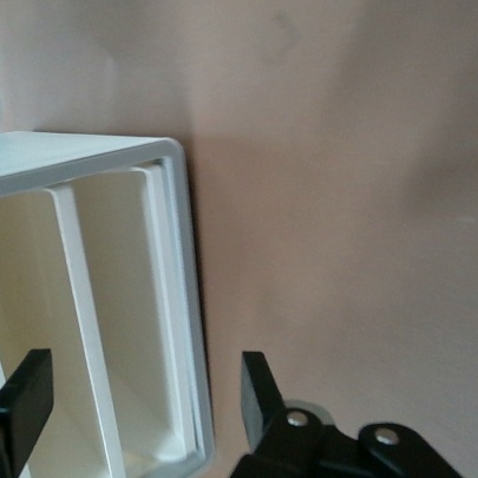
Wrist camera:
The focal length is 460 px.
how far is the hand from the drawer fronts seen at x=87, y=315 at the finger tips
Distance is 15.2 cm.
